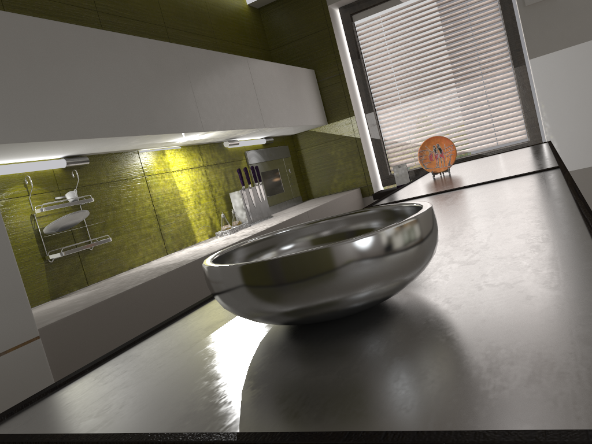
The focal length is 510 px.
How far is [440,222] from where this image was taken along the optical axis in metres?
1.14

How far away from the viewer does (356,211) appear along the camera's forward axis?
0.81m

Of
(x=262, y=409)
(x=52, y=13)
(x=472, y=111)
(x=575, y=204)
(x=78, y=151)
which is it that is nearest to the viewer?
(x=262, y=409)

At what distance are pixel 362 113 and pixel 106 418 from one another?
12.7 ft

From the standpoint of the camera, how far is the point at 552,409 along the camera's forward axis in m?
0.32

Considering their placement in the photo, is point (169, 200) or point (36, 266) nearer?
point (36, 266)

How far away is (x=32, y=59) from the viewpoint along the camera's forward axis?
1716 mm

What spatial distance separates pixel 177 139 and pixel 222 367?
2101 mm

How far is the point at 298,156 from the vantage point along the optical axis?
4.21 meters

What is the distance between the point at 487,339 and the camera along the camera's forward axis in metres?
0.46

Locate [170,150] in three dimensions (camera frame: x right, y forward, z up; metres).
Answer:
(-0.68, 2.79, 0.39)

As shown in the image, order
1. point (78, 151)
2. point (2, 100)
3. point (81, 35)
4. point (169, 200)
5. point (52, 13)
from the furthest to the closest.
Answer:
point (169, 200) > point (52, 13) > point (78, 151) > point (81, 35) > point (2, 100)

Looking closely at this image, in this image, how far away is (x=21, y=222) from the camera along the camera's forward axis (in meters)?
1.93

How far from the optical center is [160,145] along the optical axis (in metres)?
2.62

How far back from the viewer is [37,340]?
4.59ft

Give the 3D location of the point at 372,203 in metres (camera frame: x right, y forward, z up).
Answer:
(0.29, 1.94, 0.07)

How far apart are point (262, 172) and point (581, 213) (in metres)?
2.89

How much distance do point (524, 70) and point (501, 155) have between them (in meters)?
1.10

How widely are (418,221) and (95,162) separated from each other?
2033mm

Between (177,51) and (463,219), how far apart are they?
1.82 metres

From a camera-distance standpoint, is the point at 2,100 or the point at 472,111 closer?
the point at 2,100

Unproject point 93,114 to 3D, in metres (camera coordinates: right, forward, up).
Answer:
(-0.75, 1.91, 0.40)

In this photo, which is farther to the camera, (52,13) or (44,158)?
(52,13)
